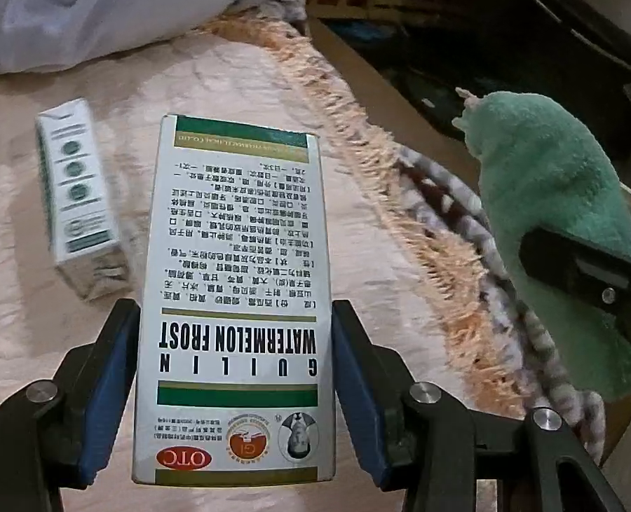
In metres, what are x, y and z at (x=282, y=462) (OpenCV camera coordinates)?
(-0.006, 0.051, 0.097)

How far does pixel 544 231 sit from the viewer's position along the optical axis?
0.131 m

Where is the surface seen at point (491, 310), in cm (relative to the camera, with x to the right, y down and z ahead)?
(11.3, 3.6, 26.0)

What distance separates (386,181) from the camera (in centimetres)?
30.4

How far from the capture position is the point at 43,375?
7.48 inches

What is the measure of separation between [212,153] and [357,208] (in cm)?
17.6

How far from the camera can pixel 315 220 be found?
0.399 feet

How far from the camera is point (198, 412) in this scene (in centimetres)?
9.4

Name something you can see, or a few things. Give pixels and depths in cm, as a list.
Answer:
- green cloth (547, 198): 13.3 cm

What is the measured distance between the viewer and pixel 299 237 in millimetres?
118

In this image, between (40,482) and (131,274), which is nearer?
(40,482)

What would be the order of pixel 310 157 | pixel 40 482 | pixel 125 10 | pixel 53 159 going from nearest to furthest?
pixel 40 482 < pixel 310 157 < pixel 53 159 < pixel 125 10

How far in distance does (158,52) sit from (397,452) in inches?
14.13

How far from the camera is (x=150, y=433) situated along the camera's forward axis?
0.290 feet

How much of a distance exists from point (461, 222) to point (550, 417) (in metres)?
0.233

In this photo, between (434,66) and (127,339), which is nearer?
(127,339)

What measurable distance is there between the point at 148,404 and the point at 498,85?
150.9 cm

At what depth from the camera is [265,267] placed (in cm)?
11.1
